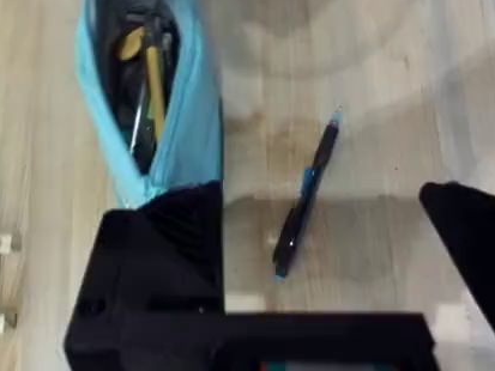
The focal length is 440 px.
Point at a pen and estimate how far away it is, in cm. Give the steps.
Pixel: (306, 199)
Opposite edges: (276, 275), (337, 111)
Apparent span = √((337 − 276)² + (275 − 111)²) = 175 px
True span ≈ 14.3 cm
Distance = focal length × true span / apparent span = 440 × 14.3 / 175 = 36.0 cm
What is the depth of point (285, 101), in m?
0.38
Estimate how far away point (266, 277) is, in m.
0.35
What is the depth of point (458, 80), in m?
0.35
